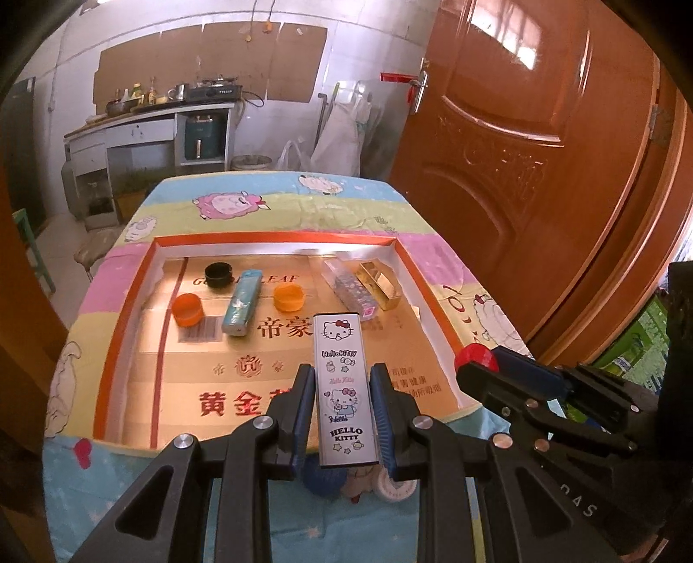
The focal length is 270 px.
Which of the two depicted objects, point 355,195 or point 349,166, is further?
point 349,166

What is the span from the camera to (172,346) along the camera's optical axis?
0.620ft

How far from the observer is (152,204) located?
1.170 ft

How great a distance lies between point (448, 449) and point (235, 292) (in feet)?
0.720

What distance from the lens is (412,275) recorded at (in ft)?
0.973

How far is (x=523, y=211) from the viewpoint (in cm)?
49.5

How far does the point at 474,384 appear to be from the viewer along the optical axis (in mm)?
128

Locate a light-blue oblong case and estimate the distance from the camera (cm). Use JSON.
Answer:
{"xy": [243, 301], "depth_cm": 22.4}

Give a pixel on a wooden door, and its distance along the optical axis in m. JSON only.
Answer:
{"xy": [542, 152], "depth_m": 0.401}

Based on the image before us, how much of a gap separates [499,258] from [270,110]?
1.783 m

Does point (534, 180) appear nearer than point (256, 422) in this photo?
No

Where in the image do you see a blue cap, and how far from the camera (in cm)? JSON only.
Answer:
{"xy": [325, 477], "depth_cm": 14.4}

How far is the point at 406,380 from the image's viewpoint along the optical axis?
8.77 inches

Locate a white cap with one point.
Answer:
[396, 485]

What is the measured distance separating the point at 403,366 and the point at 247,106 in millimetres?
1962

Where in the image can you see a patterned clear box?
(351, 290)

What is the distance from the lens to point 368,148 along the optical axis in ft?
4.731

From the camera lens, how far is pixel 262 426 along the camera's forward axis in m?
0.076

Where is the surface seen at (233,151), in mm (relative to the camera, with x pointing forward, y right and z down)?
(1490, -758, -1036)

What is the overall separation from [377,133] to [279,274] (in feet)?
4.989

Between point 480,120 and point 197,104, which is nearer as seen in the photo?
point 480,120

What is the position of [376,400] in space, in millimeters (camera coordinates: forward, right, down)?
(104, 13, 40)

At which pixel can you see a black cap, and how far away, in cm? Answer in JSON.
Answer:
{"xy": [219, 275], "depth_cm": 25.3}
